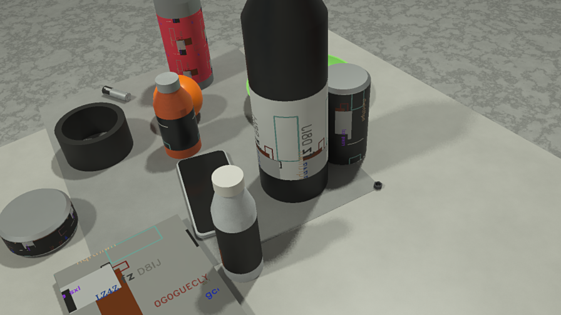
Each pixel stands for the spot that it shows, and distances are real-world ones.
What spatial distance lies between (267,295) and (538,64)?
2.374 m

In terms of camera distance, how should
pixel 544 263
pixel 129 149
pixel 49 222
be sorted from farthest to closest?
1. pixel 129 149
2. pixel 49 222
3. pixel 544 263

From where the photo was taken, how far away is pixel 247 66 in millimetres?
548

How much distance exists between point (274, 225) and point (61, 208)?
0.830 feet

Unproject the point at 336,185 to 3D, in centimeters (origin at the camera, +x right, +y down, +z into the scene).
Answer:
(7.1, 3.6, 66.4)

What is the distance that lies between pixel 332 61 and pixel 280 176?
0.287m

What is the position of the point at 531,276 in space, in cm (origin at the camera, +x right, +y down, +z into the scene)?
(26.4, 12.5, 54.7)

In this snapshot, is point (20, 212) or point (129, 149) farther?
point (129, 149)

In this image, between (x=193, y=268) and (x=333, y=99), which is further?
(x=333, y=99)

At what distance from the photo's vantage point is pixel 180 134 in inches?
27.26

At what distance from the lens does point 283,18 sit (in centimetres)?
48.7

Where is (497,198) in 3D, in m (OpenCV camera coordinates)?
(0.263, 0.050, 0.631)

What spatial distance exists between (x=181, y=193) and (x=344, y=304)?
0.846ft

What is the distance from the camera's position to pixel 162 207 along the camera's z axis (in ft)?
2.145

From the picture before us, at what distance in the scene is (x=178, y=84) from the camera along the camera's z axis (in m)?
0.663

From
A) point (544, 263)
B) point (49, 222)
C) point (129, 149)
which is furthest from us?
point (129, 149)

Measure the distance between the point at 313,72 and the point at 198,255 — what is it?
0.237 metres

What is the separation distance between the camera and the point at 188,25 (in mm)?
767

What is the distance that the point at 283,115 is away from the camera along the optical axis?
55.5 cm

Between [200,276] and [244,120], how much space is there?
11.30 inches

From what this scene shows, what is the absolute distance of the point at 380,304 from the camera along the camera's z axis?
1.752 ft

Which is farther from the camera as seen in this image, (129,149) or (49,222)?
(129,149)

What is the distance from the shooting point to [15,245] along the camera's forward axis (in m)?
0.591
